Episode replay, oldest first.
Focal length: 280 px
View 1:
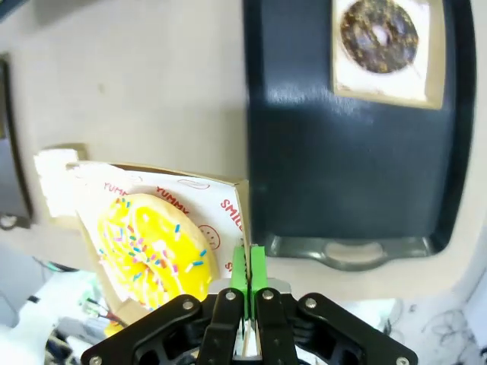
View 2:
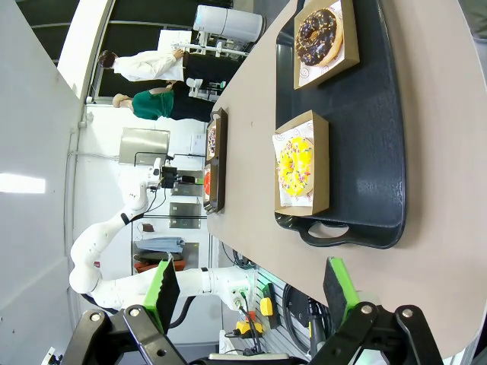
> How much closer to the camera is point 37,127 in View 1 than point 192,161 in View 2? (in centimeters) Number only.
408.4
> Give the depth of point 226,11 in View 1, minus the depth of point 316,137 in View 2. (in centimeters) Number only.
-8.0
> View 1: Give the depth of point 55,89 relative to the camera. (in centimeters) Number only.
35.5
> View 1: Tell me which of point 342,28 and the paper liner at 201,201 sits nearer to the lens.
paper liner at 201,201
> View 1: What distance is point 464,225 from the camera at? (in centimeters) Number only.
32.7
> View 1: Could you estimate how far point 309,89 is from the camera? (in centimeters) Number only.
30.1
